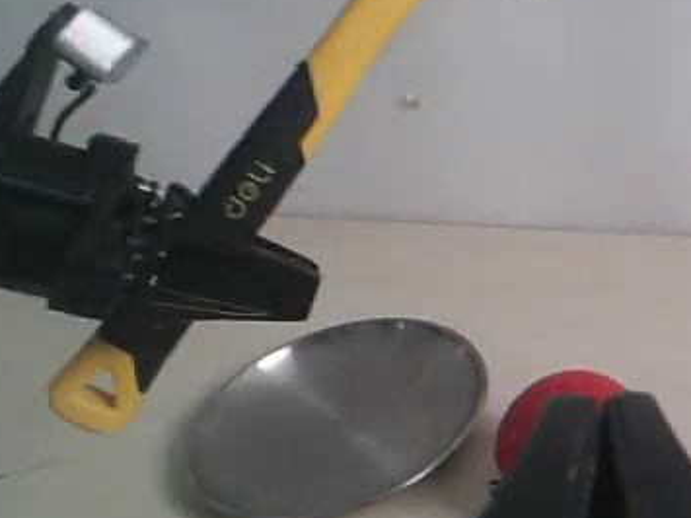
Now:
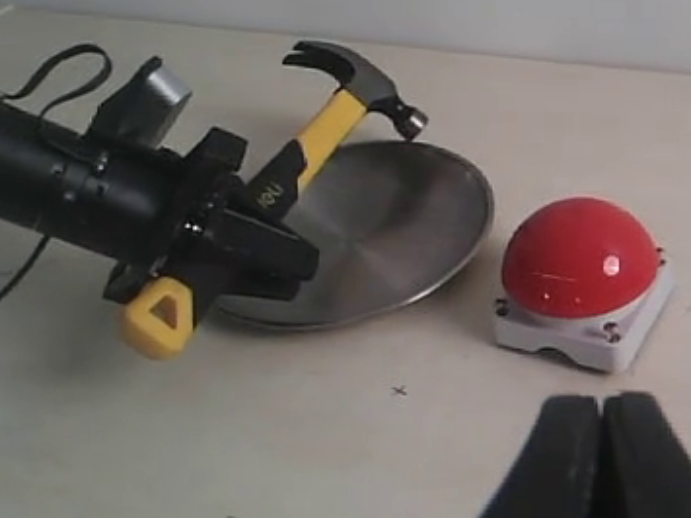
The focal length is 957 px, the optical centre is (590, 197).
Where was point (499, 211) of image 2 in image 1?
[493, 388]
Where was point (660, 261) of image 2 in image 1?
hidden
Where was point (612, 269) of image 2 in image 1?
hidden
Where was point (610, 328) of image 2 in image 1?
hidden
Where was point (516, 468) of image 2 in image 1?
on the gripper
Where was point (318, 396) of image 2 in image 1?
out of view
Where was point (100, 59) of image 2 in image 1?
hidden
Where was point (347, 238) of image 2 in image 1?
[340, 422]
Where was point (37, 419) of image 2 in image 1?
out of view
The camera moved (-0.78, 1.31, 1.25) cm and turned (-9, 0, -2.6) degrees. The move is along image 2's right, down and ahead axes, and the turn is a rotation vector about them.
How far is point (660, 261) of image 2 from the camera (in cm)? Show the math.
Same point in image 1: hidden, so can't triangulate
Depth ≈ 58.9 cm
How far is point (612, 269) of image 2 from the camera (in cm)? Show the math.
Same point in image 1: hidden, so can't triangulate
Depth ≈ 53.0 cm
